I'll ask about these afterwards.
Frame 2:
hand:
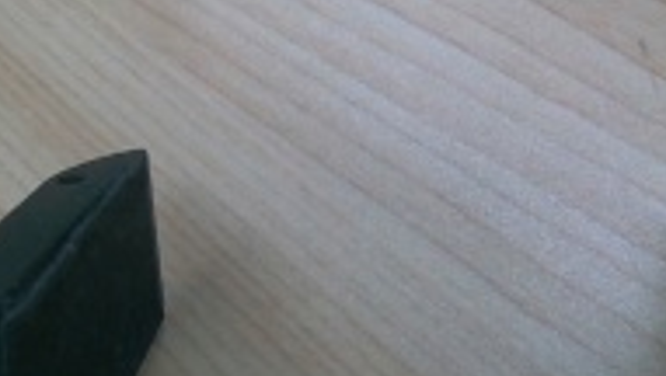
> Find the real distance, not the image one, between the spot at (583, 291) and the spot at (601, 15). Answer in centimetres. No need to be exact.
around 5 centimeters
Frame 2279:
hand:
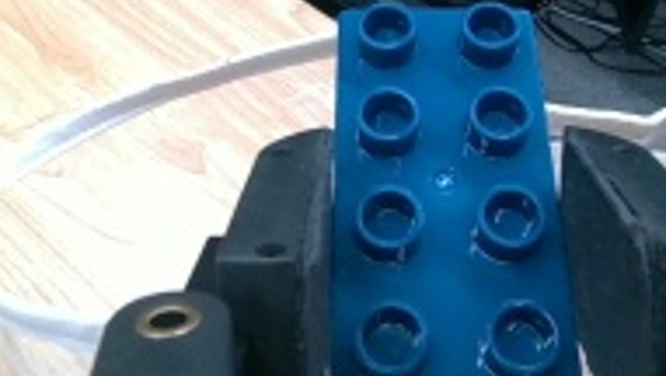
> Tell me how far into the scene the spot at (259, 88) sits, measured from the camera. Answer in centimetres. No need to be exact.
around 50 centimeters
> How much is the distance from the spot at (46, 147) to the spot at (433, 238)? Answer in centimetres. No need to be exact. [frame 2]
around 6 centimeters
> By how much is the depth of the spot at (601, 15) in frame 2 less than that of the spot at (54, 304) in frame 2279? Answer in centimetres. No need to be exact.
25 centimeters
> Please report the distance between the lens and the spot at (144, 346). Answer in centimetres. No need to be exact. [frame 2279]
around 7 centimeters
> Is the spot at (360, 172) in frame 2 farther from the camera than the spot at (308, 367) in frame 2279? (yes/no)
yes
